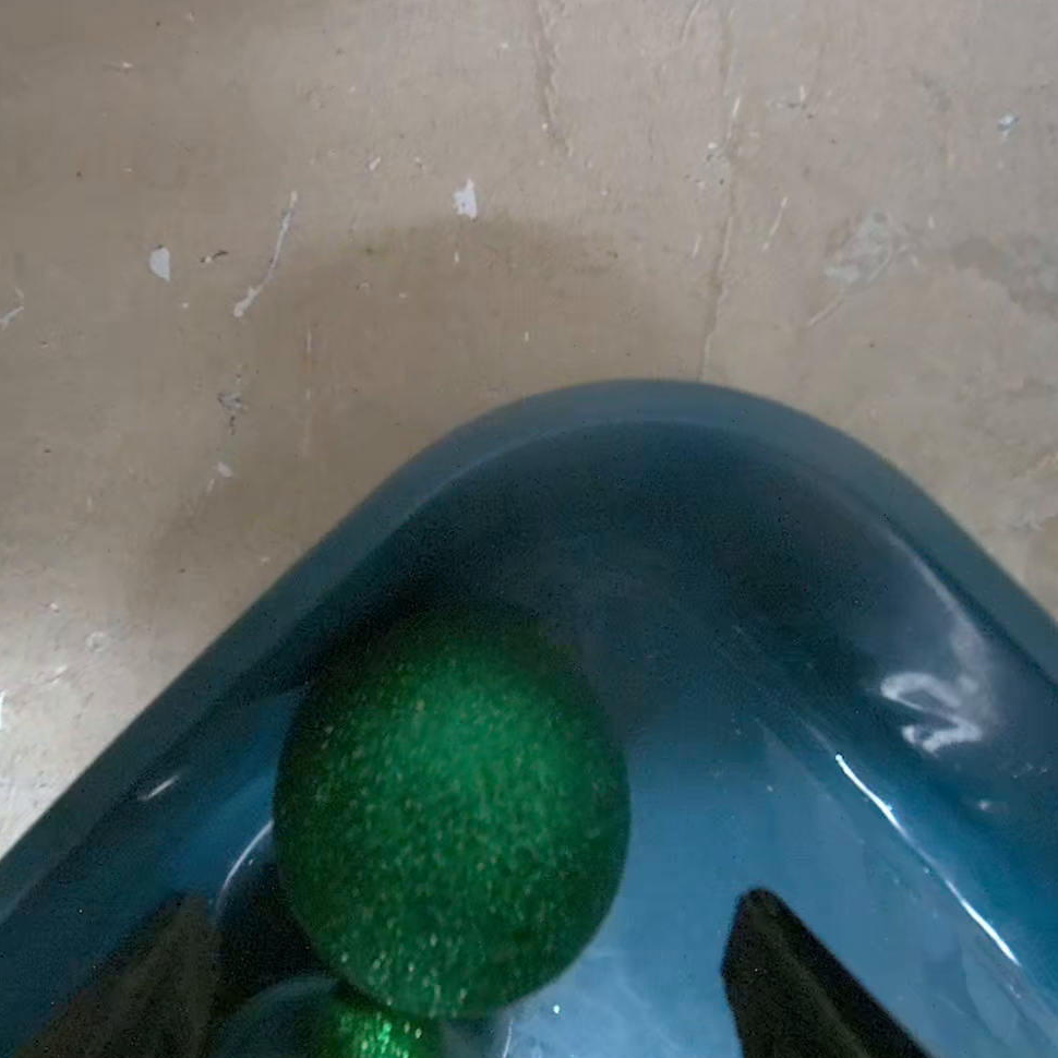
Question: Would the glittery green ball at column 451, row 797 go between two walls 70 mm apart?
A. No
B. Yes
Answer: B.

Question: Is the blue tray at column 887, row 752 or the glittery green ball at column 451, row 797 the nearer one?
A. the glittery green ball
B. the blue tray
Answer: A.

